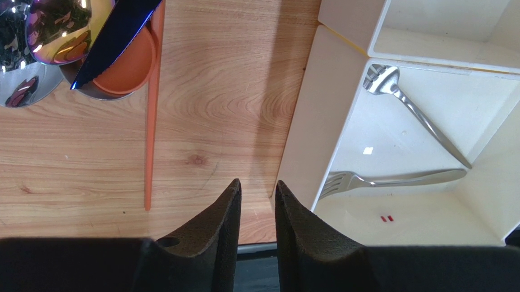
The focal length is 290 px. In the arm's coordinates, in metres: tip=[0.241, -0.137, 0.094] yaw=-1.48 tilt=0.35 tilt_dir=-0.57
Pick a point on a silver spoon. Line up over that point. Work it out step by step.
Silver spoon: at (17, 80)
Where the gripper would land: (233, 109)
Gap right in the image ~ -0.118 m
Gap up in the image ~ 0.043 m
Image right, in the arm's axes = (cos(yaw), sin(yaw)) = (cos(-1.48), sin(-1.48)) = (0.091, -0.996)
Image up, in the arm's axes = (-sin(yaw), cos(yaw)) = (0.996, 0.091)
Move = gap right * image right + gap up * image up = -0.118 * (0.091, -0.996) + 0.043 * (0.996, 0.091) = (0.032, 0.121) m
Goal = tip + move = (0.241, -0.137) + (0.032, 0.121) = (0.273, -0.016) m
Distance to move = sqrt(0.032**2 + 0.121**2) = 0.125 m
Lined up to begin with (within 0.02 m)? 0.125 >= 0.02, so no
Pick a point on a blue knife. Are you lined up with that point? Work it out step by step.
Blue knife: at (121, 18)
Where the gripper would land: (233, 109)
Gap right in the image ~ -0.059 m
Gap up in the image ~ 0.071 m
Image right, in the arm's axes = (cos(yaw), sin(yaw)) = (cos(-1.48), sin(-1.48)) = (0.091, -0.996)
Image up, in the arm's axes = (-sin(yaw), cos(yaw)) = (0.996, 0.091)
Move = gap right * image right + gap up * image up = -0.059 * (0.091, -0.996) + 0.071 * (0.996, 0.091) = (0.065, 0.065) m
Goal = tip + move = (0.241, -0.137) + (0.065, 0.065) = (0.306, -0.072) m
Distance to move = sqrt(0.065**2 + 0.065**2) = 0.092 m
Lined up (within 0.02 m)? 0.092 >= 0.02, so no
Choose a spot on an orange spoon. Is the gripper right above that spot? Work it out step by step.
Orange spoon: at (158, 17)
Where the gripper would land: (233, 109)
Gap right in the image ~ -0.042 m
Gap up in the image ~ 0.068 m
Image right, in the arm's axes = (cos(yaw), sin(yaw)) = (cos(-1.48), sin(-1.48)) = (0.091, -0.996)
Image up, in the arm's axes = (-sin(yaw), cos(yaw)) = (0.996, 0.091)
Move = gap right * image right + gap up * image up = -0.042 * (0.091, -0.996) + 0.068 * (0.996, 0.091) = (0.064, 0.048) m
Goal = tip + move = (0.241, -0.137) + (0.064, 0.048) = (0.305, -0.089) m
Distance to move = sqrt(0.064**2 + 0.048**2) = 0.080 m
Lined up (within 0.02 m)? 0.080 >= 0.02, so no
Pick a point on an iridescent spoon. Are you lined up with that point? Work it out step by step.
Iridescent spoon: at (71, 7)
Where the gripper would land: (233, 109)
Gap right in the image ~ -0.080 m
Gap up in the image ~ 0.077 m
Image right, in the arm's axes = (cos(yaw), sin(yaw)) = (cos(-1.48), sin(-1.48)) = (0.091, -0.996)
Image up, in the arm's axes = (-sin(yaw), cos(yaw)) = (0.996, 0.091)
Move = gap right * image right + gap up * image up = -0.080 * (0.091, -0.996) + 0.077 * (0.996, 0.091) = (0.069, 0.087) m
Goal = tip + move = (0.241, -0.137) + (0.069, 0.087) = (0.310, -0.050) m
Distance to move = sqrt(0.069**2 + 0.087**2) = 0.111 m
Lined up (within 0.02 m)? 0.111 >= 0.02, so no
